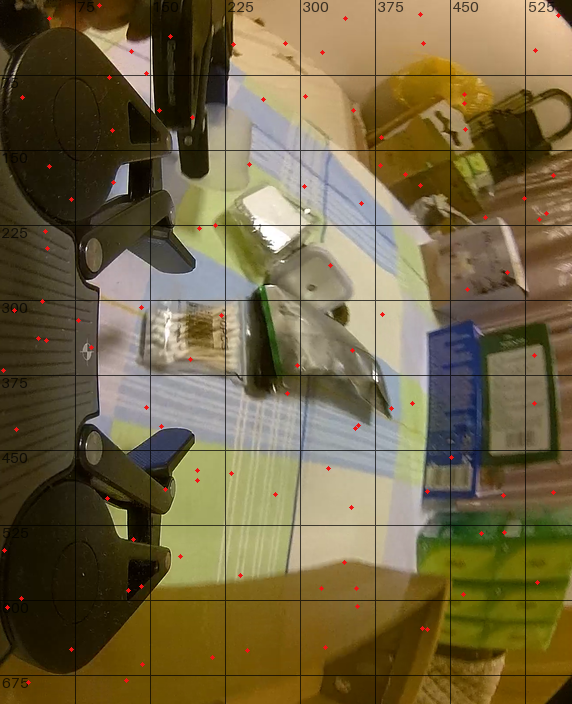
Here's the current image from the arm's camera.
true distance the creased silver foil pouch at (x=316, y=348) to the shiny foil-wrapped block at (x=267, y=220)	0.120 meters.
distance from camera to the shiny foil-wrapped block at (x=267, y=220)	0.275 meters.
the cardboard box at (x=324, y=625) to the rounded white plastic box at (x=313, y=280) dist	0.273 meters.
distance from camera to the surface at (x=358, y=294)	0.404 meters.
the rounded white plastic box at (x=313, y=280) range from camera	0.294 meters.
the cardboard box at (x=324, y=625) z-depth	0.143 meters.
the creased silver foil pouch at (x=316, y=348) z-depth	0.255 meters.
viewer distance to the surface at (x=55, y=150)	0.040 meters.
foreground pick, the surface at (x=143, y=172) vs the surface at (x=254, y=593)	The surface at (x=143, y=172).
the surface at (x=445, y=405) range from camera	0.453 meters.
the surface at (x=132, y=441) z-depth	0.202 meters.
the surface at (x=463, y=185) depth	0.996 meters.
